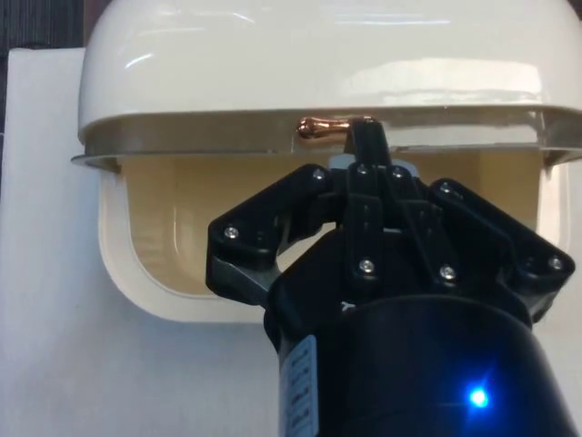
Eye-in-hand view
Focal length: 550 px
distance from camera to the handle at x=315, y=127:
297mm
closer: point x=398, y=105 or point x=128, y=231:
point x=398, y=105
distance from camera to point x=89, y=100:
302mm
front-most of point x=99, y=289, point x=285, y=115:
point x=285, y=115
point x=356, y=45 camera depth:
293mm
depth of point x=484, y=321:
121mm
